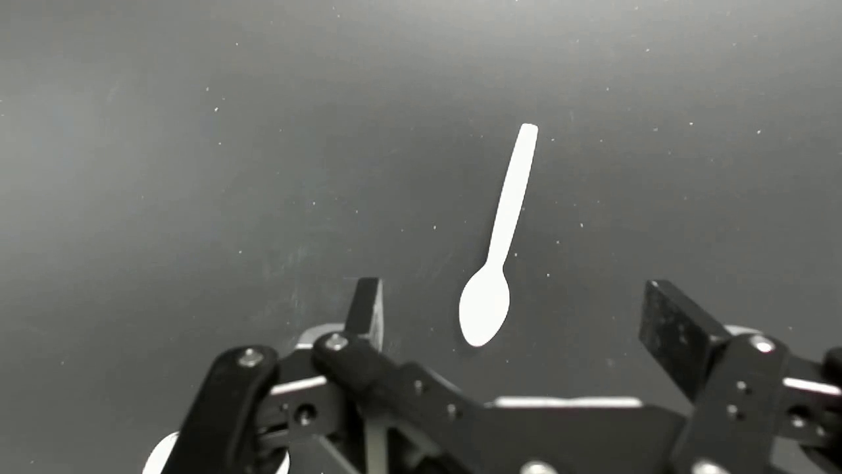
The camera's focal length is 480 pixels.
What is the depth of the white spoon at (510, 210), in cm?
32.1
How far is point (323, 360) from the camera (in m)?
0.11
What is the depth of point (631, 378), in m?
0.34
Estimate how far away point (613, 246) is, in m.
0.31
